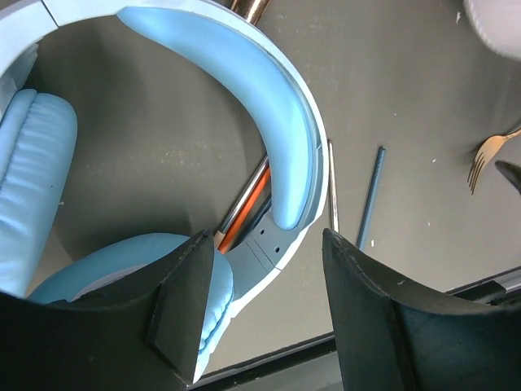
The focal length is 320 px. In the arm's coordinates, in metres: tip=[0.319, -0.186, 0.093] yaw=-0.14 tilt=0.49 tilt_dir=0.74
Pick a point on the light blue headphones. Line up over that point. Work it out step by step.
Light blue headphones: at (201, 30)
Where the gripper would land: (231, 172)
Error right in the image ≈ -0.018 m
Error up in the image ≈ 0.086 m
Image right, in the arm's axes = (cos(yaw), sin(yaw)) = (cos(-0.14), sin(-0.14)) = (0.990, -0.140)
Image up, in the arm's axes = (-sin(yaw), cos(yaw)) = (0.140, 0.990)
Move = error right × image right + error up × image up = -0.018 × (0.990, -0.140) + 0.086 × (0.140, 0.990) = (-0.006, 0.088) m
Target = tip + move = (0.319, -0.186) + (-0.006, 0.088) = (0.313, -0.098) m
Length of the move = √((-0.006)² + 0.088²) = 0.088 m
Already lined up (within 0.02 m)? 0.088 ≥ 0.02, so no
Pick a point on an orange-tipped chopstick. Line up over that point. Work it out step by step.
Orange-tipped chopstick: at (232, 232)
Where the gripper would land: (231, 172)
Error right in the image ≈ -0.002 m
Error up in the image ≈ -0.047 m
Image right, in the arm's axes = (cos(yaw), sin(yaw)) = (cos(-0.14), sin(-0.14)) = (0.990, -0.140)
Image up, in the arm's axes = (-sin(yaw), cos(yaw)) = (0.140, 0.990)
Move = error right × image right + error up × image up = -0.002 × (0.990, -0.140) + (-0.047) × (0.140, 0.990) = (-0.009, -0.046) m
Target = tip + move = (0.319, -0.186) + (-0.009, -0.046) = (0.310, -0.232) m
Length of the move = √((-0.009)² + (-0.046)²) = 0.047 m
Already lined up (within 0.02 m)? 0.047 ≥ 0.02, so no
